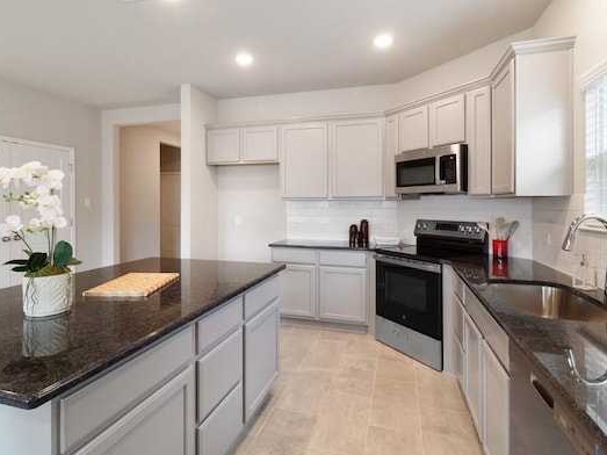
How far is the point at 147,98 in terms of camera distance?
4.41 m

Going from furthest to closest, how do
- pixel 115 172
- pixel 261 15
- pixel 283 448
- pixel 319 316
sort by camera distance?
pixel 115 172
pixel 319 316
pixel 261 15
pixel 283 448

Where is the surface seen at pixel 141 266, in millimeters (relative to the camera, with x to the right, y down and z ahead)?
(-1118, 266, 2351)

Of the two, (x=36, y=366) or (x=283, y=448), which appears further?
(x=283, y=448)

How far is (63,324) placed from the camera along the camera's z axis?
1198mm

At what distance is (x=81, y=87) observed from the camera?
400cm

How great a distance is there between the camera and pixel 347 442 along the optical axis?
1.97m

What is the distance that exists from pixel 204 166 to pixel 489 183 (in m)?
3.08

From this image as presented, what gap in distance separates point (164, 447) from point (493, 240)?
9.07 feet

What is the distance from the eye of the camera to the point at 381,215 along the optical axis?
398 centimetres

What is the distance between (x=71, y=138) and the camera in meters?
4.54

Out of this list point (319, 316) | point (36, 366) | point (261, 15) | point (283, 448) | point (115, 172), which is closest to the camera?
point (36, 366)

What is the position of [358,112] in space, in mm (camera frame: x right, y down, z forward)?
(626, -1338, 4052)

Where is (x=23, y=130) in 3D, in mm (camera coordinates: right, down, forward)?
(-3268, -1132, 3955)

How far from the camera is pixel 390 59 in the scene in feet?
10.9

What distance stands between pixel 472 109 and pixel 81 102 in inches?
186

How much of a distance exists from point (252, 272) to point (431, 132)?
2116 mm

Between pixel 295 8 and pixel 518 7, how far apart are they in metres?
1.58

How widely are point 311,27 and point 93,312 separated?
251 centimetres

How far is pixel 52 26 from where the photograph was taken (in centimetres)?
265

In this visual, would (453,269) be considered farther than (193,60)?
No

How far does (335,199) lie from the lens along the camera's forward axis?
3.90 meters

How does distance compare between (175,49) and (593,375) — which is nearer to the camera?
(593,375)
